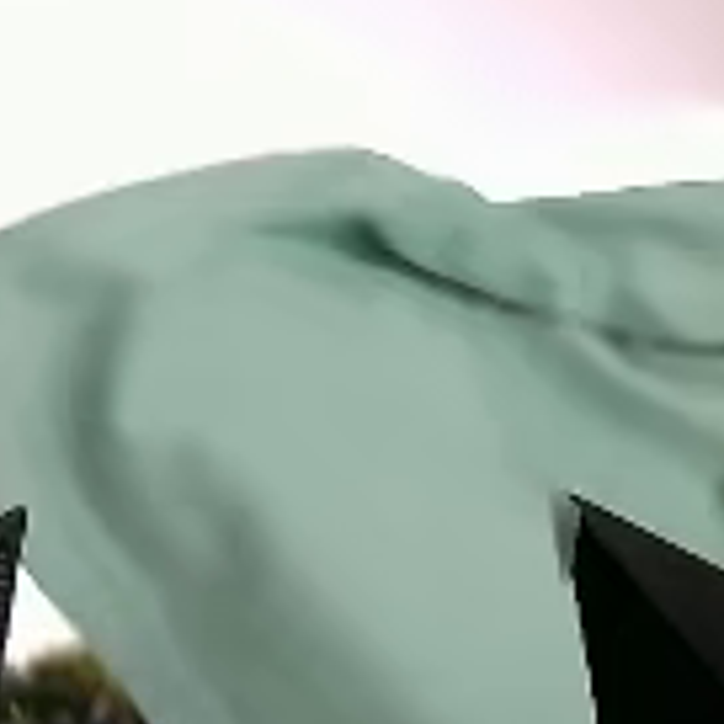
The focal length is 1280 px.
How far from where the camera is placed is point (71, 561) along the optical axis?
13.37 inches

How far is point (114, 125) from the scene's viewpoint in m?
0.355

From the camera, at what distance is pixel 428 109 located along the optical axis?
37.8cm

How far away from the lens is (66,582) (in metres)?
0.339

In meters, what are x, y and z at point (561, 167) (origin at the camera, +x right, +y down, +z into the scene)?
(0.059, -0.058, 0.386)

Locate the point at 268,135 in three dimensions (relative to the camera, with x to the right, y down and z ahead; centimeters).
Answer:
(-2.7, -6.5, 36.6)

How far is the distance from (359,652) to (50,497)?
0.093m

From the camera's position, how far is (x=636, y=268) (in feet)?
1.250

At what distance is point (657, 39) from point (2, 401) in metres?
0.224

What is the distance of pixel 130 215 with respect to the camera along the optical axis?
0.349 meters

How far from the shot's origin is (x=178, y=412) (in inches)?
13.46

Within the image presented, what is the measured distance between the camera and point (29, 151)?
1.141 feet

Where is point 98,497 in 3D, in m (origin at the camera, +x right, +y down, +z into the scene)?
(-0.071, 0.036, 0.340)

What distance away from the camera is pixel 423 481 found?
1.183ft

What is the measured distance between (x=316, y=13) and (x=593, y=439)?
0.148m

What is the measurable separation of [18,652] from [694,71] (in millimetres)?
262

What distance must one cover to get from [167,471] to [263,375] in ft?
0.124

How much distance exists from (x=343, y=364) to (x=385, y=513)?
0.142 feet
